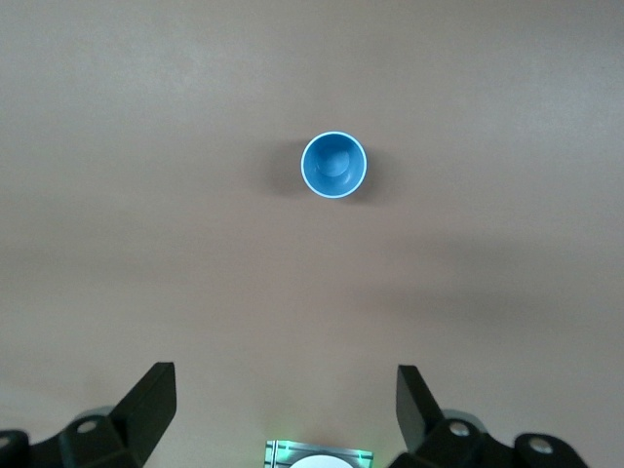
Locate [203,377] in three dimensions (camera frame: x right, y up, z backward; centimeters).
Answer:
(-19.1, -24.5, -64.7)

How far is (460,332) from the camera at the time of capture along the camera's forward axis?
0.609 metres

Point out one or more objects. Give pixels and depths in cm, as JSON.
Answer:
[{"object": "light-blue cup", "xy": [334, 165], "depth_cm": 55.4}]

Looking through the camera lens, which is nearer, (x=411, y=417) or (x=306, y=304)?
(x=411, y=417)

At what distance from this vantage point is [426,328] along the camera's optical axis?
0.609m

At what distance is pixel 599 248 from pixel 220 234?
0.578m

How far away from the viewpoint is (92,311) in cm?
62.4

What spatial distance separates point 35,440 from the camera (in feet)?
2.266

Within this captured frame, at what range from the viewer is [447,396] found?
2.091 feet

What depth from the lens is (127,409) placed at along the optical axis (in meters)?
0.115

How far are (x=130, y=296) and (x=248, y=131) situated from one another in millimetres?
333

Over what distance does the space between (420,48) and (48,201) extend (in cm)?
59.7

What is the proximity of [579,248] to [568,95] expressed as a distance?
0.740ft

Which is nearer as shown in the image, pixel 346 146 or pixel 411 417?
pixel 411 417

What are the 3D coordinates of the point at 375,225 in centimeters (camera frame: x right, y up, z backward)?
(9.3, 1.5, -57.3)

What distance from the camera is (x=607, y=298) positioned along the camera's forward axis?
58.6cm

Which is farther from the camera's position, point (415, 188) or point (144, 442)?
point (415, 188)

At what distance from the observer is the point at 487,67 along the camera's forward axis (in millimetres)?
512
